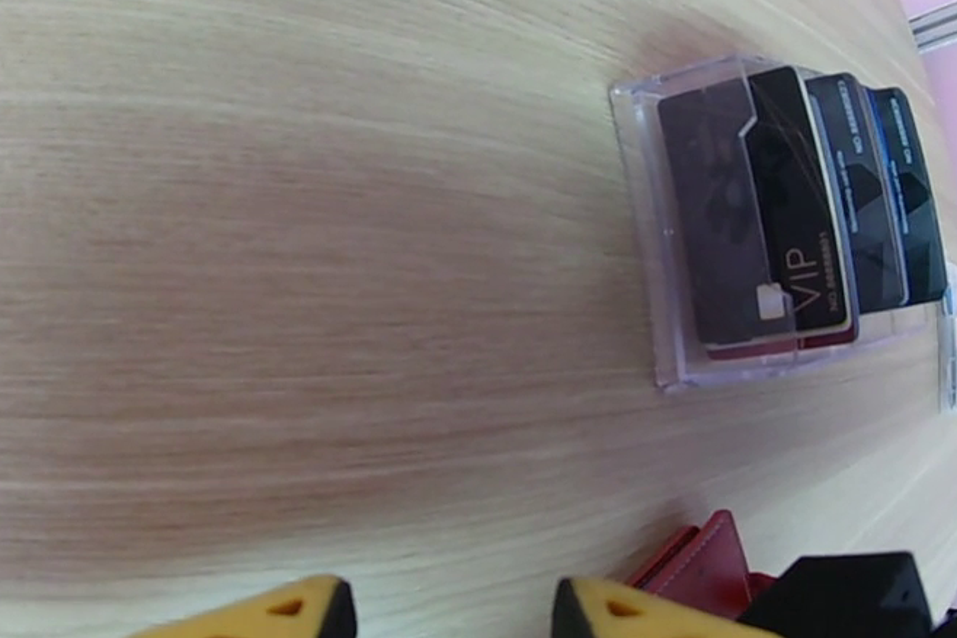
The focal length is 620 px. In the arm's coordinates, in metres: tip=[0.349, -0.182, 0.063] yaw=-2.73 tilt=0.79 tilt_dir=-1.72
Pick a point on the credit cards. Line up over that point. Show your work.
Credit cards: pixel (806, 211)
Spot straight below the gripper: (345, 535)
Gap right in the image ≈ 0.127 m
Gap up in the image ≈ 0.088 m
Image right, in the arm's axes = (cos(yaw), sin(yaw)) = (cos(-2.73), sin(-2.73)) = (-0.916, -0.400)
Image up, in the arm's axes = (-sin(yaw), cos(yaw)) = (0.400, -0.916)
Move = gap right × image right + gap up × image up = 0.127 × (-0.916, -0.400) + 0.088 × (0.400, -0.916) = (-0.081, -0.131) m
Goal = tip + move = (0.349, -0.182) + (-0.081, -0.131) = (0.268, -0.313) m
Length of the move = √((-0.081)² + (-0.131)²) = 0.154 m
Lined up before moving (within 0.02 m)? 0.154 ≥ 0.02, so no
